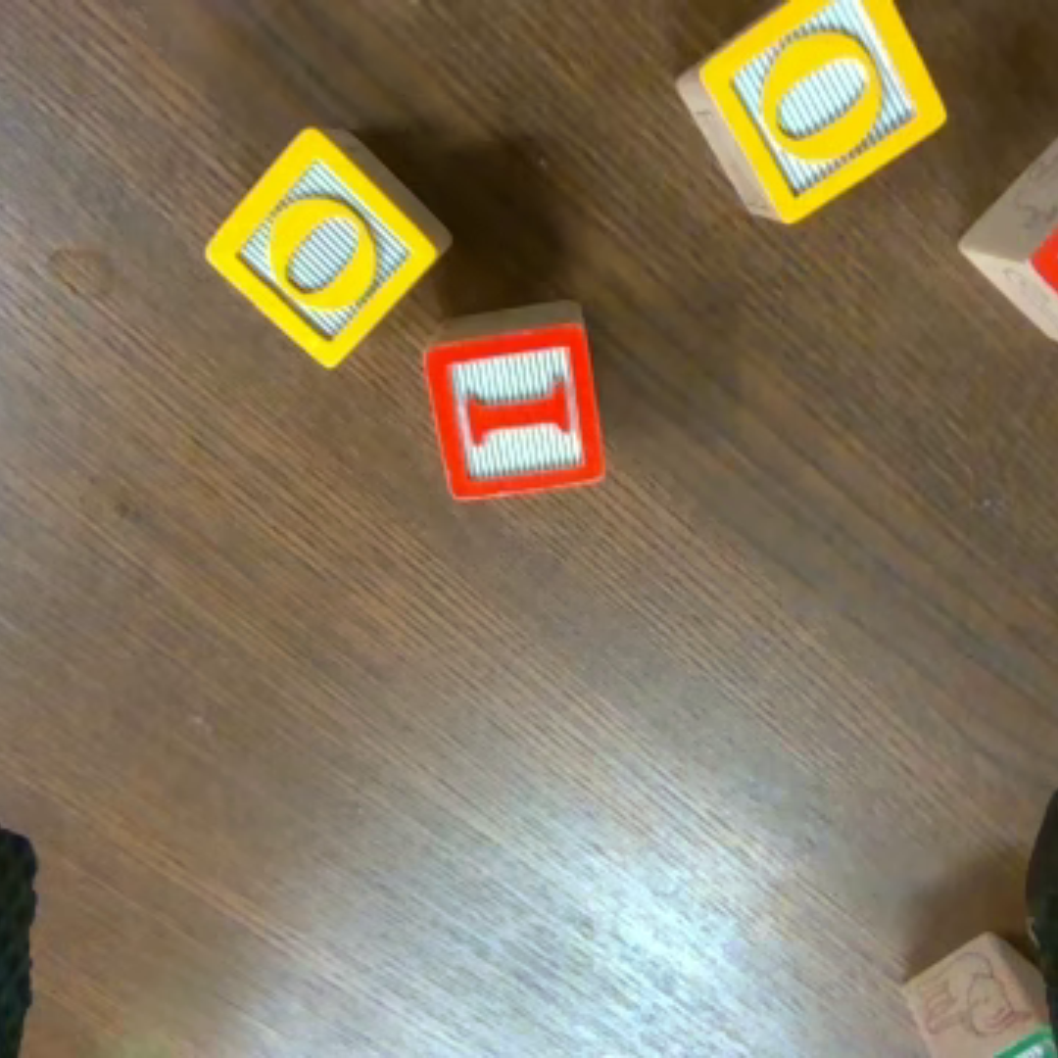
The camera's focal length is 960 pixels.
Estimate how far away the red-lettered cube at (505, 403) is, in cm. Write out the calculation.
Physical span: about 2.9 cm
Edge pixels: (436, 414), (593, 390)
Apparent span = sqrt((593 - 436)^2 + (414 - 390)^2) = 159 px
Distance from the camera = focal length * physical span / apparent span = 960 * 2.9 / 159 = 17.5 cm
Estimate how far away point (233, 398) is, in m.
0.21
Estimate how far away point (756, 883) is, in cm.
24.8
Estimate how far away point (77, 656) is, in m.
0.23
